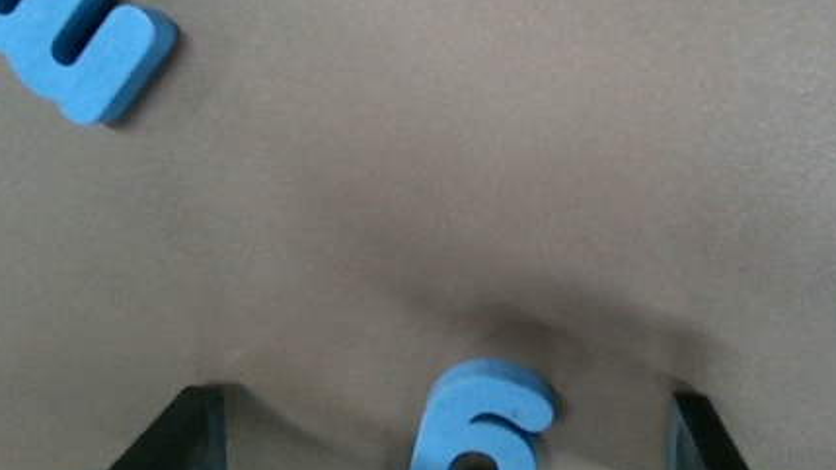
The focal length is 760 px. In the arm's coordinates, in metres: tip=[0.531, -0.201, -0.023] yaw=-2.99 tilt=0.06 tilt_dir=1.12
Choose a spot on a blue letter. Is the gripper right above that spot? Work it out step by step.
Blue letter: pixel (478, 441)
Spot straight below the gripper: (447, 428)
Offset right in the picture: about 0.008 m
Offset up in the picture: about 0.010 m
Picture right, in the arm's axes = (cos(yaw), sin(yaw)) = (cos(-2.99), sin(-2.99)) = (-0.989, -0.151)
Picture up, in the arm's axes = (-sin(yaw), cos(yaw)) = (0.151, -0.989)
Move = offset right * picture right + offset up * picture up = 0.008 * (-0.989, -0.151) + 0.010 * (0.151, -0.989) = (-0.006, -0.011) m
New position = tip + move = (0.531, -0.201) + (-0.006, -0.011) = (0.525, -0.212) m
Length of the move = sqrt((-0.006)^2 + (-0.011)^2) = 0.013 m
Lined up (within 0.02 m)? 0.013 < 0.02, so yes
